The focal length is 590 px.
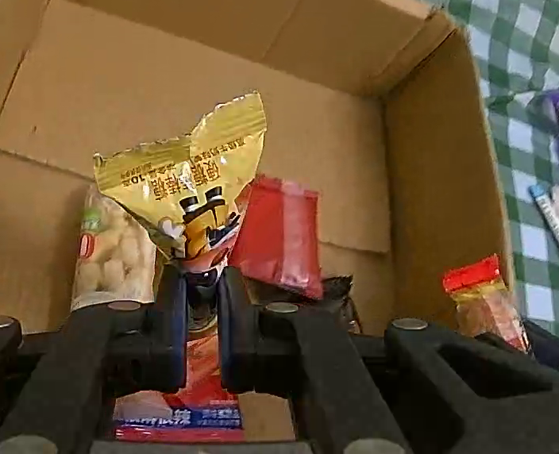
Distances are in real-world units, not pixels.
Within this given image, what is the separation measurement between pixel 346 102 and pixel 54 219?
232 mm

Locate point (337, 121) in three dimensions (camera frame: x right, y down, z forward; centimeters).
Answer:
(4.2, -7.5, 42.2)

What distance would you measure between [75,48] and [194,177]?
267 millimetres

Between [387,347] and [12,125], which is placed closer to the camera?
[387,347]

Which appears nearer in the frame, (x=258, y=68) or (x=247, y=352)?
(x=247, y=352)

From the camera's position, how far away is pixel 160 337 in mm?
100

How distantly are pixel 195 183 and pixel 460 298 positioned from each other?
0.407ft

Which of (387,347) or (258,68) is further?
(258,68)

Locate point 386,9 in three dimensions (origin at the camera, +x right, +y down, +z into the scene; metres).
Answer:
(0.072, -0.138, 0.360)

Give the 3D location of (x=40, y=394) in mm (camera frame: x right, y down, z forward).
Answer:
(-31, 23, 72)

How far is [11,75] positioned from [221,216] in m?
0.24

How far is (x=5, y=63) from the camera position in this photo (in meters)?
0.28

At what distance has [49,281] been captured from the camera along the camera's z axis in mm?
290

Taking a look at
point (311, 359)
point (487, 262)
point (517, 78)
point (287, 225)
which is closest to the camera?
point (311, 359)

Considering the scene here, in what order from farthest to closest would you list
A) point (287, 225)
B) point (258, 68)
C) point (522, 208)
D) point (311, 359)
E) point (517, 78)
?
point (517, 78) → point (522, 208) → point (258, 68) → point (287, 225) → point (311, 359)

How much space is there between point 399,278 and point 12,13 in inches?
10.98

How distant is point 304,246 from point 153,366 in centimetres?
25.5

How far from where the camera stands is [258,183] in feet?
1.17

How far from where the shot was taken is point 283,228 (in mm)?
350

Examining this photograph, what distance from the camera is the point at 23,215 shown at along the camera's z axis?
0.30m

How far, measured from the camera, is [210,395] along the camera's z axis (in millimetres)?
290

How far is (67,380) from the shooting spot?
0.250 feet

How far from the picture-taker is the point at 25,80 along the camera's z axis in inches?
12.79
